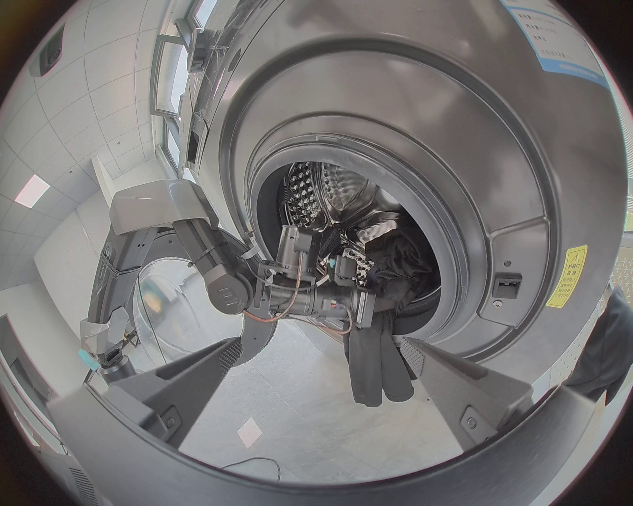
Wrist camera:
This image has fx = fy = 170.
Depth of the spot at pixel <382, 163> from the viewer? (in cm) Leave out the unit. 10.2
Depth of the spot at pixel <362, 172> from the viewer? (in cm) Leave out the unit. 11.4
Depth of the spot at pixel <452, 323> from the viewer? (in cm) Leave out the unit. 14.0
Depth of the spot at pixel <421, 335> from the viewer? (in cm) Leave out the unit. 18.4
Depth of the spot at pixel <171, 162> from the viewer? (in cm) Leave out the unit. 263.0
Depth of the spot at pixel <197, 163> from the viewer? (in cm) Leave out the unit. 28.1
